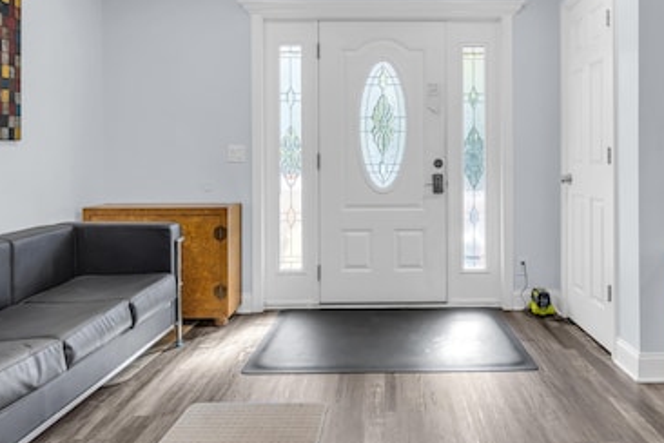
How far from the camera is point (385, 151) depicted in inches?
176

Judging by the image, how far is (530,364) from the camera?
10.8 ft

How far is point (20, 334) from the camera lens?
2508 millimetres

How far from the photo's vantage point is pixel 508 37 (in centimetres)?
425

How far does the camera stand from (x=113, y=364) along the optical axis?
2.96 meters

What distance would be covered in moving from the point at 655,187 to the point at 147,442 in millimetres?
2558

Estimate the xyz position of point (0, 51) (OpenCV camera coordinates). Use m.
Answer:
(-1.73, -0.90, 3.35)

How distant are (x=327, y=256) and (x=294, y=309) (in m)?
0.45

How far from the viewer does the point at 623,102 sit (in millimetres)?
3082

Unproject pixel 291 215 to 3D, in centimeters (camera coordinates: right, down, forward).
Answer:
(-29, -6, 460)

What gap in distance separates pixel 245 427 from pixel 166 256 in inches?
50.3

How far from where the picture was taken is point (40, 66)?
379 cm

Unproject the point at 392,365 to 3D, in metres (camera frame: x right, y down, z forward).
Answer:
(0.33, 0.76, 3.35)

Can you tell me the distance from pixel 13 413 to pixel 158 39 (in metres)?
2.97

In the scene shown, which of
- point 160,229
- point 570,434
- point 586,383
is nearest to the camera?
point 570,434

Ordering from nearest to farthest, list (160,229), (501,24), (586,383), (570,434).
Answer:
1. (570,434)
2. (586,383)
3. (160,229)
4. (501,24)

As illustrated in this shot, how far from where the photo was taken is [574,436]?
2.47 meters

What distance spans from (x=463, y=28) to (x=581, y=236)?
5.65ft

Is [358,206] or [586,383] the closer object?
[586,383]

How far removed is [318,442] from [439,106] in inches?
105

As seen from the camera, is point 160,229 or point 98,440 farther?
point 160,229

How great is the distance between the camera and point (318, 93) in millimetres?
4457

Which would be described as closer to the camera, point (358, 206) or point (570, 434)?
point (570, 434)
